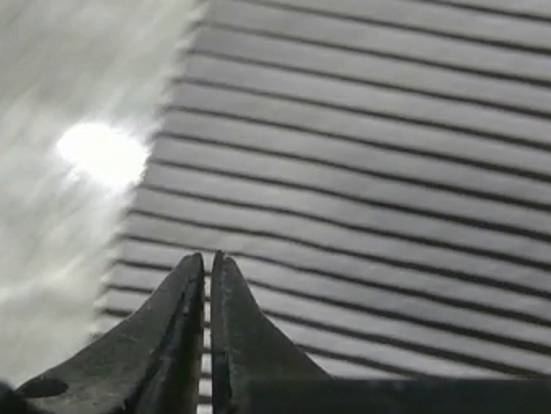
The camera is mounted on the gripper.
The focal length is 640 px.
Input: Please report the distance between the lens and the striped fabric located at (462, 132). Report lengths in millimetres. Number only.
Output: 214
Input: Tell me if pixel (475, 279) is nearer to the camera than 120 millimeters. (yes/no)
Output: No
Input: Quick one: pixel (5, 39) nearer the lens than pixel (426, 393)? (yes/no)
Output: No
Input: Which object lies further away from the lens, pixel (194, 276) or pixel (26, 8)?
Output: pixel (26, 8)
